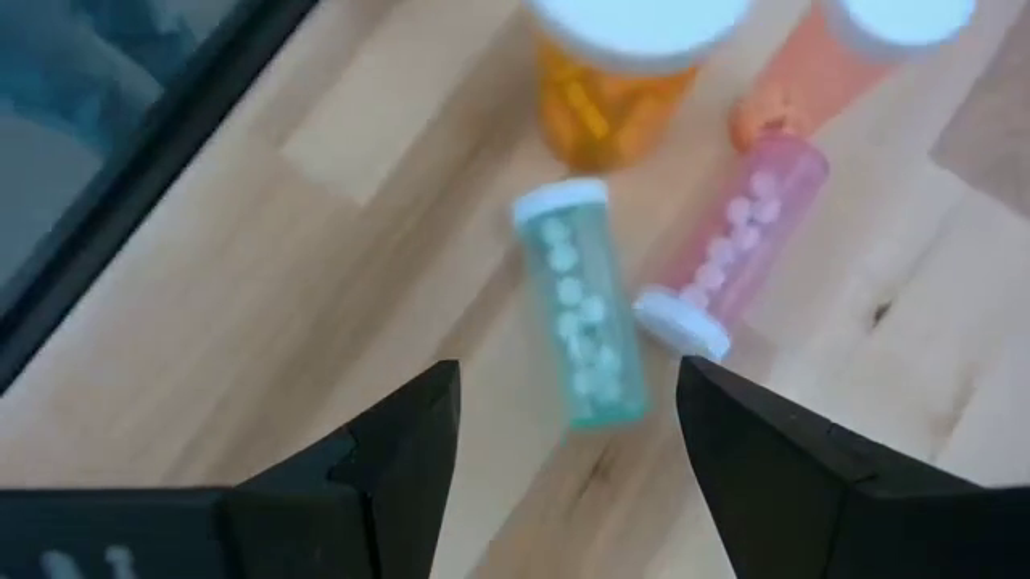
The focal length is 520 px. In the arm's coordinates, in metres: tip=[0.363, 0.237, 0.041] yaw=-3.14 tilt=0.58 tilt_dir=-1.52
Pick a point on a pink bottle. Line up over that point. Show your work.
Pink bottle: at (733, 242)
Spot straight below the gripper: (565, 386)
Gap right in the picture ≈ 0.046 m
Gap up in the picture ≈ 0.039 m
Picture right, in the arm's axes = (cos(yaw), sin(yaw)) = (cos(-3.14), sin(-3.14)) = (-1.000, -0.002)
Picture up, in the arm's axes = (-sin(yaw), cos(yaw)) = (0.002, -1.000)
Move = gap right × picture right + gap up × picture up = 0.046 × (-1.000, -0.002) + 0.039 × (0.002, -1.000) = (-0.046, -0.039) m
New position = tip + move = (0.363, 0.237) + (-0.046, -0.039) = (0.317, 0.198) m
Length of the move = √((-0.046)² + (-0.039)²) = 0.060 m
Already lined up (within 0.02 m)? 0.060 ≥ 0.02, so no
